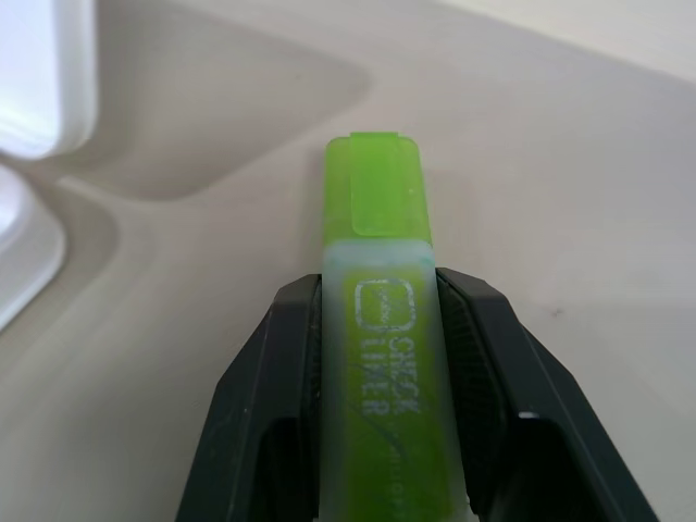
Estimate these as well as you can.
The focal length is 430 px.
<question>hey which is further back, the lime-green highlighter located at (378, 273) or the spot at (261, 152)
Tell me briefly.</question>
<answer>The spot at (261, 152), it's more distant.</answer>
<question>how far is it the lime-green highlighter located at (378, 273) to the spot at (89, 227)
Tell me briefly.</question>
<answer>Straight line: 7.6 cm.</answer>
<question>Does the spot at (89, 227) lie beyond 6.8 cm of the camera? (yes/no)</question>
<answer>Yes</answer>
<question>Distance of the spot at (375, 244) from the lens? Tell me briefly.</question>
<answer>8.9 cm or so.</answer>
